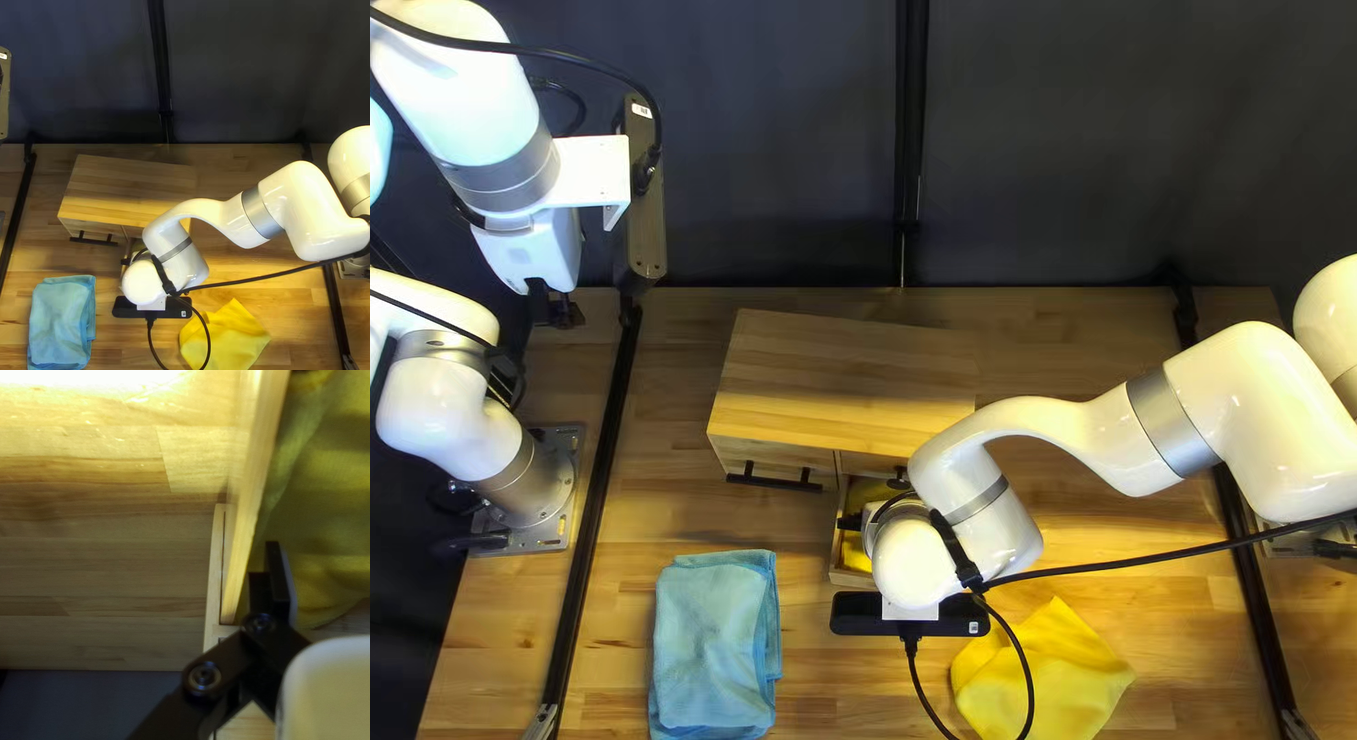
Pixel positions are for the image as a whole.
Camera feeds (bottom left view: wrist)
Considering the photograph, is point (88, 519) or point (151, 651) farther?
point (151, 651)

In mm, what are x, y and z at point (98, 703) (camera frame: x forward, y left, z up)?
(552, 125, -220)

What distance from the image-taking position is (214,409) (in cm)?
16.7

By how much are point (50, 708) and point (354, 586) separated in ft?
1.65

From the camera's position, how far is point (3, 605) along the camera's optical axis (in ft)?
1.24

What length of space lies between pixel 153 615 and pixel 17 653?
0.799ft

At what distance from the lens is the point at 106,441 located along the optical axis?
19.1 cm

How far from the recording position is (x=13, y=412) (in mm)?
182

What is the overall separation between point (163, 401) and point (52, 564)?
18.3 cm

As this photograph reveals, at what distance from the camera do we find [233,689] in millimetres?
94

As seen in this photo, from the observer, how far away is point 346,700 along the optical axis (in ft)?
0.20

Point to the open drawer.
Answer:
(242, 499)

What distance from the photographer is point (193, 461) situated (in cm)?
19.5

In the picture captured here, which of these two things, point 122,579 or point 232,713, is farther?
point 122,579

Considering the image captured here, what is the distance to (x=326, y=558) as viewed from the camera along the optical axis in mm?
202

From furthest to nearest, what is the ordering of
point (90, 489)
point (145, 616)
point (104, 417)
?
1. point (145, 616)
2. point (90, 489)
3. point (104, 417)

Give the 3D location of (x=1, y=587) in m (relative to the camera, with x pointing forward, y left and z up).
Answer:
(0.343, 0.160, -0.028)

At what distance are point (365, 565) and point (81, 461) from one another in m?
0.17
